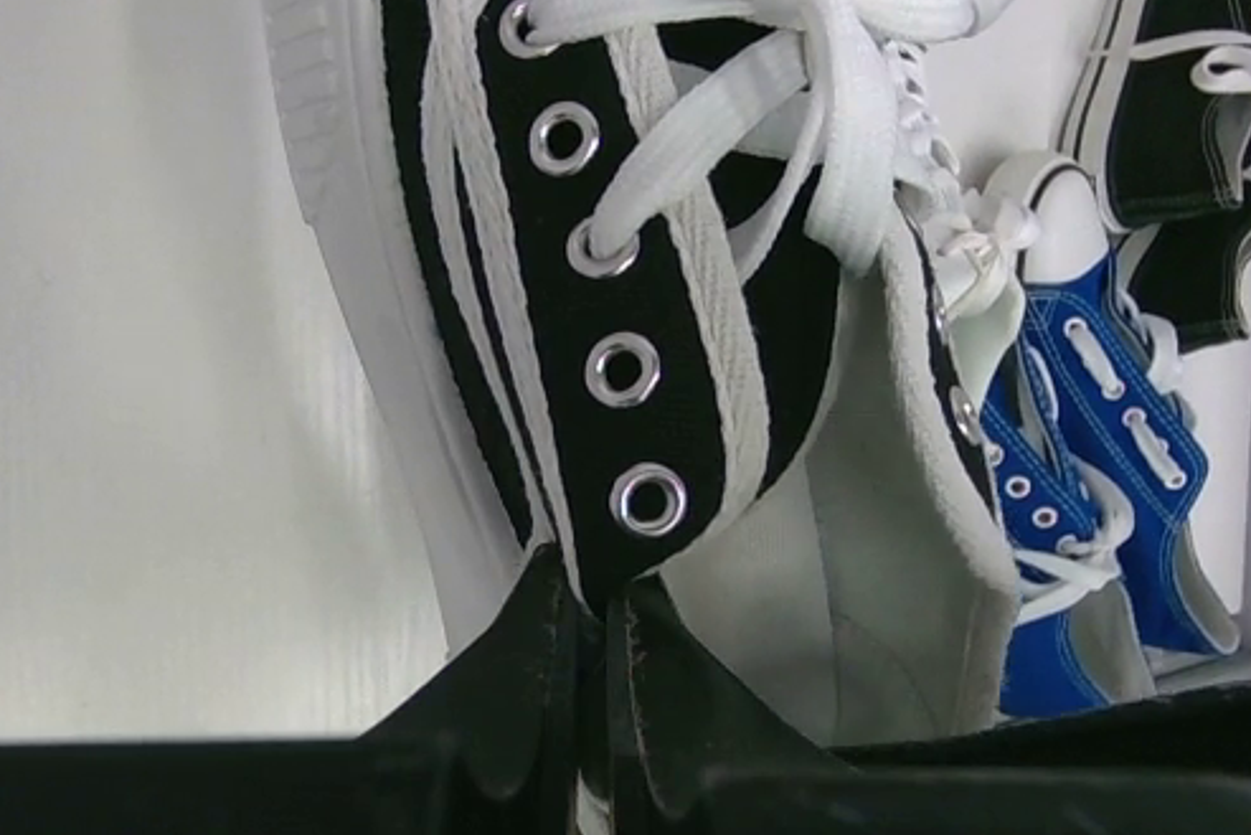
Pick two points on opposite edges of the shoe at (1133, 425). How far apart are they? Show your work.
Physical size ≈ 24.3 cm
Endpoints: (1035, 174), (1222, 653)
Size in the image = √((1222 - 1035)² + (653 - 174)²) = 514 px
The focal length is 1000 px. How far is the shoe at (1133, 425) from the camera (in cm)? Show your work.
Depth = focal length · physical size / size in the image = 1000 · 24.3 / 514 = 47.3 cm
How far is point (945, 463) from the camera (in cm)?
12.9
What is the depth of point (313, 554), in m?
0.30
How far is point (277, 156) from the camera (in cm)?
28.6
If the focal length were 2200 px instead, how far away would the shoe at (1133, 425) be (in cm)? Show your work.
Depth = focal length · physical size / size in the image = 2200 · 24.3 / 514 = 104.0 cm
